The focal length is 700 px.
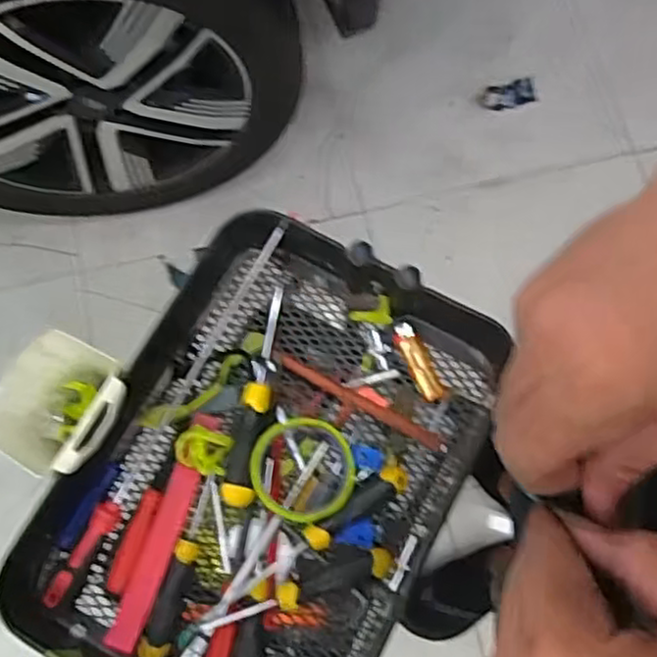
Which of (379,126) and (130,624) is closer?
(130,624)

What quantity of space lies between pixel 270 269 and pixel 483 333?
227mm

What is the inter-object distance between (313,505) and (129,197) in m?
0.98

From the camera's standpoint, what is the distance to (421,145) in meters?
1.53

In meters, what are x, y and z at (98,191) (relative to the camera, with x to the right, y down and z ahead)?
(-0.452, -0.269, 1.383)

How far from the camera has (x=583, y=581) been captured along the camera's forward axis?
0.22 meters

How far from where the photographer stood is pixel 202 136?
50.66 inches

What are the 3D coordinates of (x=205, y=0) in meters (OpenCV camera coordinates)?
(-0.173, -0.462, 0.992)

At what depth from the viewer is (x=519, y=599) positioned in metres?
0.23

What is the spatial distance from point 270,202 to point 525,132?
587 millimetres

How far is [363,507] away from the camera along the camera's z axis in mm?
623

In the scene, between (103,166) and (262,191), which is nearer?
(103,166)

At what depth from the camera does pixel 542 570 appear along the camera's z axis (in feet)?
0.74

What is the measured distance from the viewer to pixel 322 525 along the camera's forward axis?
0.62 metres

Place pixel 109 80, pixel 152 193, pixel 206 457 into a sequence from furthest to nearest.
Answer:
1. pixel 152 193
2. pixel 109 80
3. pixel 206 457

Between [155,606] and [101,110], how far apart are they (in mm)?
881

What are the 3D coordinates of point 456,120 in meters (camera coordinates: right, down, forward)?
(0.283, -0.461, 1.558)

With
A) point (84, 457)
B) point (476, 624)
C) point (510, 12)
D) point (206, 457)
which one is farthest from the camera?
point (510, 12)

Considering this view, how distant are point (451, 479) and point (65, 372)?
0.39 meters

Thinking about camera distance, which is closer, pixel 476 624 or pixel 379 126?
pixel 476 624

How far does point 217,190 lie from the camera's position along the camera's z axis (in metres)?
1.49

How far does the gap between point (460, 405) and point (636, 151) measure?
112.2 cm

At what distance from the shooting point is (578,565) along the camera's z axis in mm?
229
